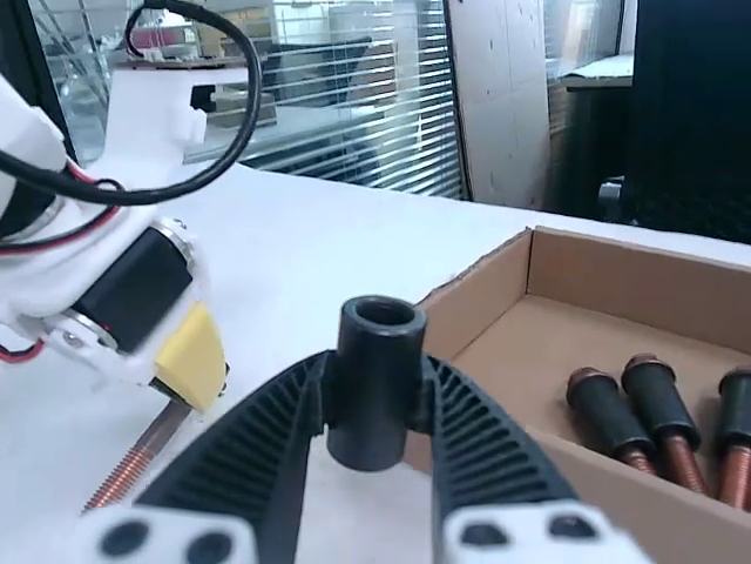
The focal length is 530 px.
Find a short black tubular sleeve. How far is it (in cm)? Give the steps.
Pixel: (379, 380)
Edge pixels: (368, 471), (387, 296)
Apparent size = sqrt((387 - 368)^2 + (471 - 296)^2) = 176 px
Actual size: about 4.1 cm
Distance = focal length * actual size / apparent size = 530 * 4.1 / 176 = 12.3 cm
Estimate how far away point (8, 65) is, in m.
0.591
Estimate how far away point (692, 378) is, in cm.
23.6
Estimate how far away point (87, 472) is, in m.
0.220
